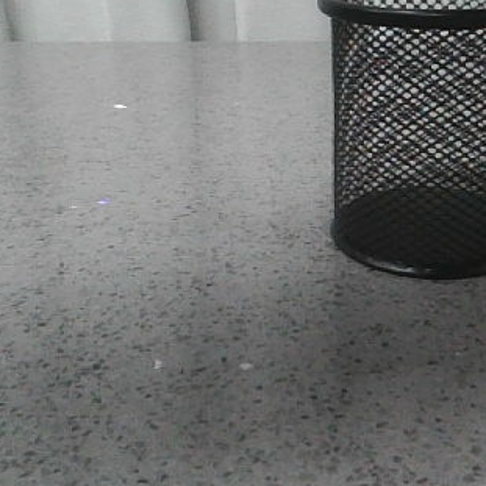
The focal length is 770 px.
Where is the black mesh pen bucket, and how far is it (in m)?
(439, 89), 0.253 m
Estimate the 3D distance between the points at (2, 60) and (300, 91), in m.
0.265
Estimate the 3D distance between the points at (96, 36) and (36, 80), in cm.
7.4
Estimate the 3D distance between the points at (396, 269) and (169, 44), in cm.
45.8
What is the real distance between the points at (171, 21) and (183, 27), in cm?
1.3
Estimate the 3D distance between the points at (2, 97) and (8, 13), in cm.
7.7
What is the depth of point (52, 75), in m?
0.721
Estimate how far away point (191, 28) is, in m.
0.710
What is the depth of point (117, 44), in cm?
67.4
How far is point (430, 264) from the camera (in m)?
0.278
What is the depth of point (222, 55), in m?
0.717
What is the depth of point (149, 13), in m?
0.660
